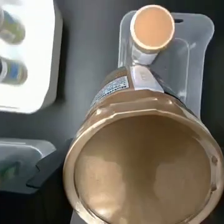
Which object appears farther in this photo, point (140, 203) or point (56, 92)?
point (56, 92)

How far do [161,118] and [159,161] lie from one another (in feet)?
0.059

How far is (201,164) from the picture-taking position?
0.248 feet

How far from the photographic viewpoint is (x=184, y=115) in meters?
0.070

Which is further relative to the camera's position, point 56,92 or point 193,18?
point 56,92

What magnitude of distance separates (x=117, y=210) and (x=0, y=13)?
13.36 inches

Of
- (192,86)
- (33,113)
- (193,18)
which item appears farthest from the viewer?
(33,113)

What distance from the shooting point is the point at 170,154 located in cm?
7.7

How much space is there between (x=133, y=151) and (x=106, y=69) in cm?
32.7

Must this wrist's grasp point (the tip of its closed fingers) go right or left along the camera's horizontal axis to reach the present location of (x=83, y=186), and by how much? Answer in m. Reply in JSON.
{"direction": "left", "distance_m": 0.024}

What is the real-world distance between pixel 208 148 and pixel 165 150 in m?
0.016

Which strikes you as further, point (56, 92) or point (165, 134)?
point (56, 92)

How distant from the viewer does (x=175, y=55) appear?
38.3cm

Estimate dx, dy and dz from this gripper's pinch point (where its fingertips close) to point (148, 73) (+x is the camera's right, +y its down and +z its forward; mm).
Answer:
(10, -44, 17)

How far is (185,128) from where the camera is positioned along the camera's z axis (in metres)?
0.073

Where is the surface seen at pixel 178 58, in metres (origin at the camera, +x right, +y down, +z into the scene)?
(0.128, -0.102, 0.384)

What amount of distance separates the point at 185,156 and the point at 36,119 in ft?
1.208

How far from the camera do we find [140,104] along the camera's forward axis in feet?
0.245

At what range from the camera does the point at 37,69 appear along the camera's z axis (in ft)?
1.274

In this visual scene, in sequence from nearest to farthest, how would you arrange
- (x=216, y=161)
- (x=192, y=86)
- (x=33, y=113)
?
1. (x=216, y=161)
2. (x=192, y=86)
3. (x=33, y=113)

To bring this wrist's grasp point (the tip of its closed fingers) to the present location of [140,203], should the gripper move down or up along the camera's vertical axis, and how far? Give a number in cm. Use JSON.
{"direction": "down", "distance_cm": 1.8}

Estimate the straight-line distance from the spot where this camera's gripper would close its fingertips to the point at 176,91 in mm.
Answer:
306

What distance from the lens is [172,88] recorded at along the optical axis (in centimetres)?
38.7

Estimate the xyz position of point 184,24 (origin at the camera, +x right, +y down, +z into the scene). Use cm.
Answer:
(11.6, -14.1, 31.9)

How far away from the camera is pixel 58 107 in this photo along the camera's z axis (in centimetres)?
39.7

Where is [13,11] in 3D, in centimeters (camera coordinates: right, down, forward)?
(-18.2, -18.7, 37.6)
